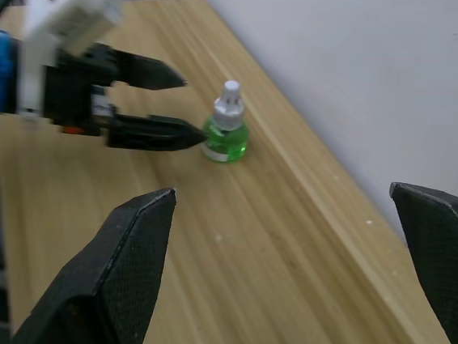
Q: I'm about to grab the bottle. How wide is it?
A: About 32 mm
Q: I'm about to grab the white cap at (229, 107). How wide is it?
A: About 25 mm
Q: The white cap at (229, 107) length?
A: About 43 mm
